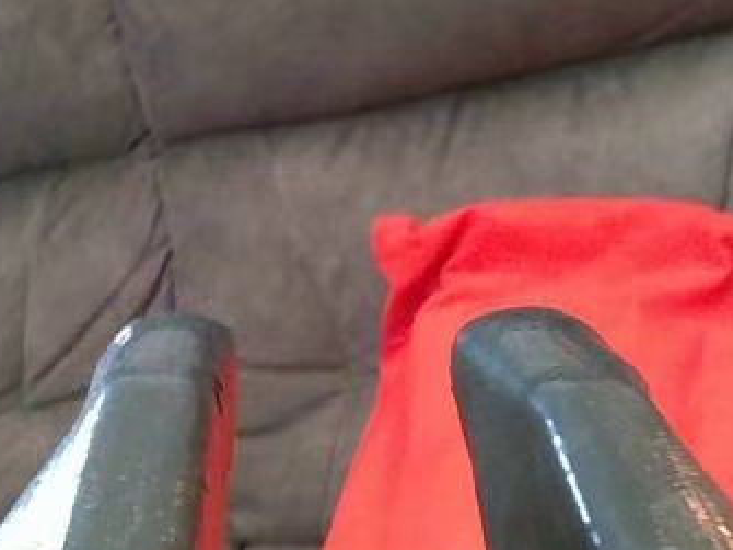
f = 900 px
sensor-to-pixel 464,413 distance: 10.5 centimetres
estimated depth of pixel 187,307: 69.2 centimetres
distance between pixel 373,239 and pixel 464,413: 51.5 centimetres
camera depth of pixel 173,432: 6.8 centimetres
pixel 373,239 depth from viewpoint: 61.9 centimetres
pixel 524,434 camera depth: 8.0 centimetres
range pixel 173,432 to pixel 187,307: 63.7 centimetres
